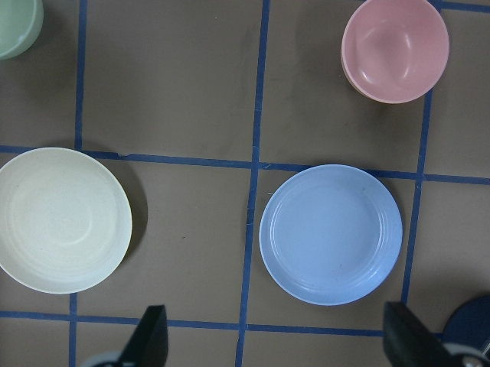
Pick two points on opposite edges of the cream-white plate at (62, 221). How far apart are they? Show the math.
Real size ≈ 19.9 cm
Opposite edges: (66, 148), (66, 293)
Apparent size = 293 - 148 = 145 px
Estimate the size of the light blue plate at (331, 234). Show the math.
Real size ≈ 20.1 cm
Opposite edges: (259, 235), (402, 235)
Apparent size = 402 - 259 = 143 px
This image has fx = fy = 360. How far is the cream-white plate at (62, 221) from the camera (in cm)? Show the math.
Depth = focal length · real size / apparent size = 360 · 19.9 / 145 = 49.4 cm
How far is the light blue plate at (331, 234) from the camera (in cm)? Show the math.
Depth = focal length · real size / apparent size = 360 · 20.1 / 143 = 50.6 cm
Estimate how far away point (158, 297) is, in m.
0.519
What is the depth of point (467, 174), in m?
0.515
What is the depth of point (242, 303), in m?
0.525
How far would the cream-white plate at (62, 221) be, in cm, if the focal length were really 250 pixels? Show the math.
Depth = focal length · real size / apparent size = 250 · 19.9 / 145 = 34.3 cm
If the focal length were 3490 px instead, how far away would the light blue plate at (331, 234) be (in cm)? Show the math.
Depth = focal length · real size / apparent size = 3490 · 20.1 / 143 = 490.6 cm
